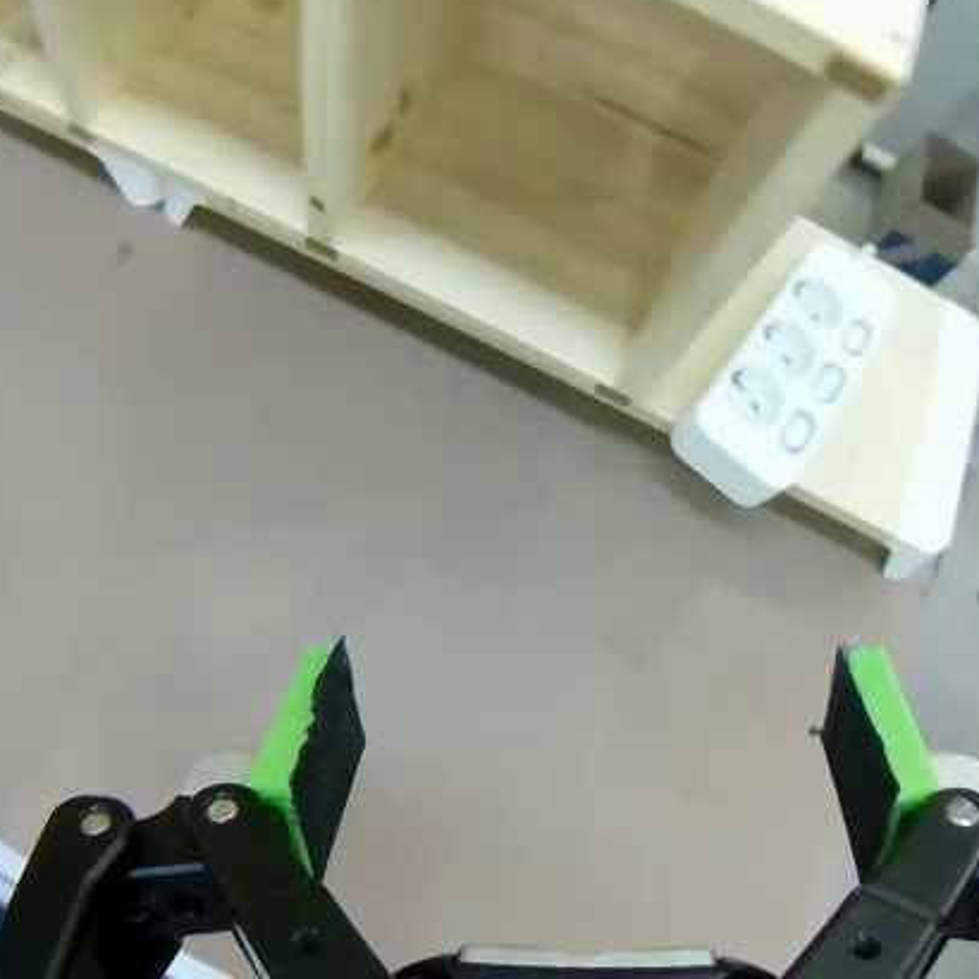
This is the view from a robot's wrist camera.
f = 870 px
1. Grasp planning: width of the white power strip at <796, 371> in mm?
About 74 mm.
